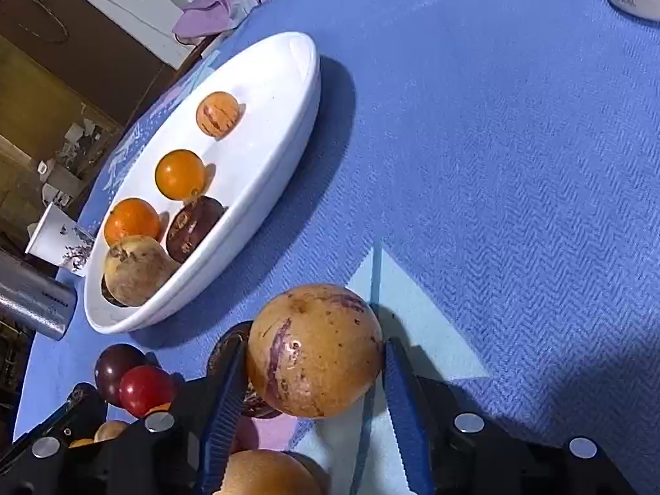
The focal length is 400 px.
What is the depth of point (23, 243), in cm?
169.0
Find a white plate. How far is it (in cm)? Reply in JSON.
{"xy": [276, 76], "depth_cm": 28.2}
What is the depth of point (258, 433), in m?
0.15
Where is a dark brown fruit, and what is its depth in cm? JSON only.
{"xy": [201, 214], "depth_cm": 21.3}
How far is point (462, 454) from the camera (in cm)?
6.9
